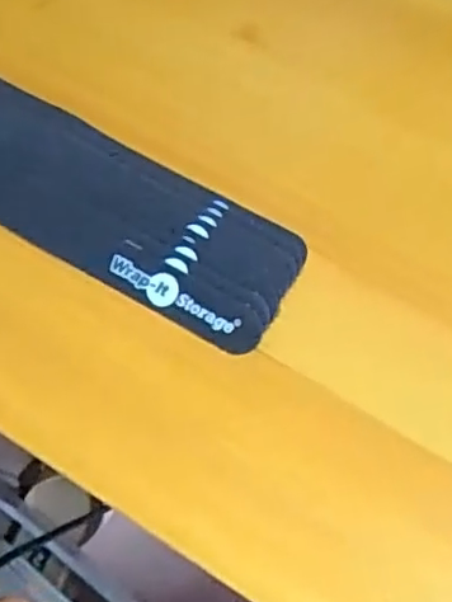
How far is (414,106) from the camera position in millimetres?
339

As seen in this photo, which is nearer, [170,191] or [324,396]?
[324,396]

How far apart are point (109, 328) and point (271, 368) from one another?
0.213 ft

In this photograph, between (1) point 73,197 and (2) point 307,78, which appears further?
(2) point 307,78

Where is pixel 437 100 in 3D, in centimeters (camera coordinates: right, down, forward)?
(10.3, -9.8, 33.8)

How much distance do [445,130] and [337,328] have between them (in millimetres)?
128

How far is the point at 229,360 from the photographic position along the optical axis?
0.28 metres

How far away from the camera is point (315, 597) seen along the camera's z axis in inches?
10.02

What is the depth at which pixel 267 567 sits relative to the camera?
0.848ft

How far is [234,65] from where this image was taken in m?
0.34

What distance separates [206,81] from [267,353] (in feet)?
0.47

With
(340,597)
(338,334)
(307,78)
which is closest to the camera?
(340,597)

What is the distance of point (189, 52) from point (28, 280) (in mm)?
138

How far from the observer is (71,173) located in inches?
12.24

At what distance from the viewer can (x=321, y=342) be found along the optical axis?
0.28 metres

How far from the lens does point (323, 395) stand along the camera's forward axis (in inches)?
10.90

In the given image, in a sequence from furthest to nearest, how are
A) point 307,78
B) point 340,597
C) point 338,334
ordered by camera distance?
point 307,78
point 338,334
point 340,597

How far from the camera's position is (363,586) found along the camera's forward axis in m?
0.26

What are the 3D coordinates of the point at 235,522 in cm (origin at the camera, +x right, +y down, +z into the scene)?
(0.4, 7.6, 26.3)

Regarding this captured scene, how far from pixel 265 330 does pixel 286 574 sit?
85 millimetres

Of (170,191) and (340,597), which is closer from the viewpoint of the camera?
(340,597)

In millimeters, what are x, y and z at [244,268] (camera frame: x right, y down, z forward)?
(7, -13, 286)

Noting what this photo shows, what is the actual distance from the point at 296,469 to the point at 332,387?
0.106 feet
